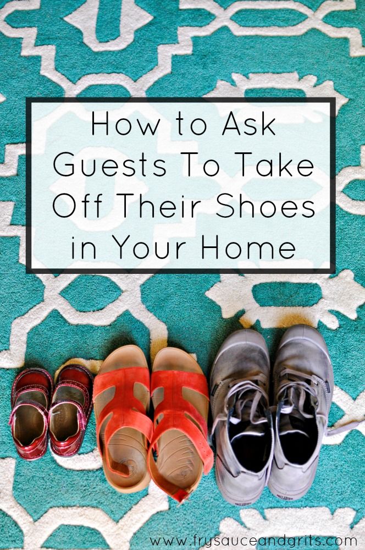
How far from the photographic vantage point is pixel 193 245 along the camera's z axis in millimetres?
1035

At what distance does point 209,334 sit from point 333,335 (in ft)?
0.98

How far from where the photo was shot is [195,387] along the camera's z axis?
3.23 ft

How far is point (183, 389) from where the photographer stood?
992mm

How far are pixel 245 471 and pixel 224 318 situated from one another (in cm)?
34

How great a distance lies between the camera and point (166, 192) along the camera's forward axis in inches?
40.9

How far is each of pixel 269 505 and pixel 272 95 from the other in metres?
0.97

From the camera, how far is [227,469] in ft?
2.90

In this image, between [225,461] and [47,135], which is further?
[47,135]

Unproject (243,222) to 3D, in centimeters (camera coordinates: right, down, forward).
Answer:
(15, -13, 104)

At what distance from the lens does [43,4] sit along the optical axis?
1054 mm

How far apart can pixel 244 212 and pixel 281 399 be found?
445 millimetres

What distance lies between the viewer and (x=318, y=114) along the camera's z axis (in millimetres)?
1039

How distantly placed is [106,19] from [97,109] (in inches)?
9.0

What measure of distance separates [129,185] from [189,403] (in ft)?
1.76

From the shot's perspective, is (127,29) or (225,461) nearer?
(225,461)

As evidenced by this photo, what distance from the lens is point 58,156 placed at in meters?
1.05

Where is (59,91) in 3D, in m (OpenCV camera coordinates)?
(-0.30, -0.46, 1.05)

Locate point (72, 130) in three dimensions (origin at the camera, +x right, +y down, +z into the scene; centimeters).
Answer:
(-27, -36, 105)

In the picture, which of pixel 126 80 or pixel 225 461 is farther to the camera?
pixel 126 80

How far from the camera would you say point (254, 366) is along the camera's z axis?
0.98 metres
